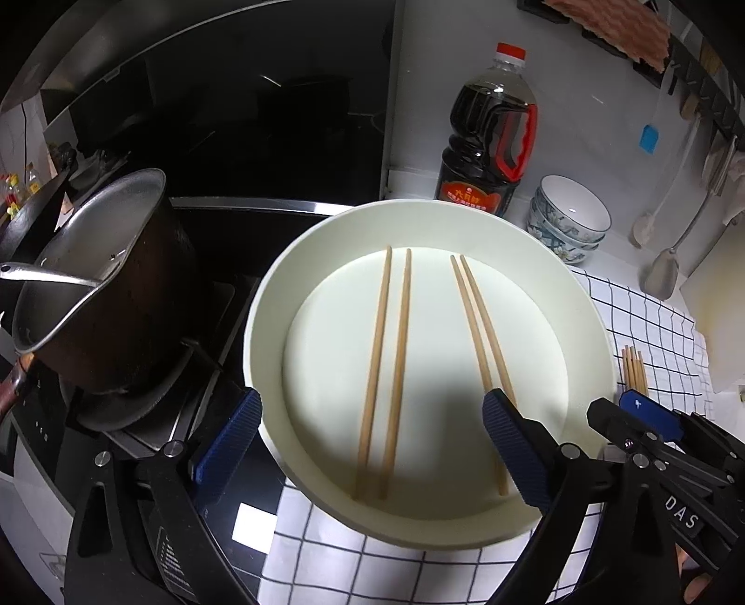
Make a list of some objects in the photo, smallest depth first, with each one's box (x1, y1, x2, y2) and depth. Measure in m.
- wooden chopstick: [450, 255, 508, 496], 0.178 m
- wooden chopstick: [379, 249, 412, 499], 0.199 m
- wooden chopstick: [352, 246, 392, 500], 0.210 m
- wooden chopstick: [460, 255, 517, 406], 0.218 m
- soy sauce bottle: [436, 43, 538, 216], 0.219 m
- patterned ceramic bowl: [527, 198, 599, 264], 0.299 m
- patterned ceramic bowl: [533, 175, 611, 243], 0.312 m

